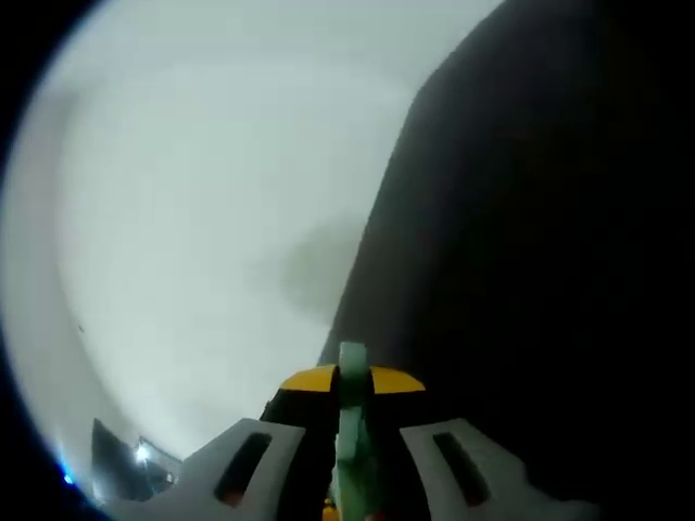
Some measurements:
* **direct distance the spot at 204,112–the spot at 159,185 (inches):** 9
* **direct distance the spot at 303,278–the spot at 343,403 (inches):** 18
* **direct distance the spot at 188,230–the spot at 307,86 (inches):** 18
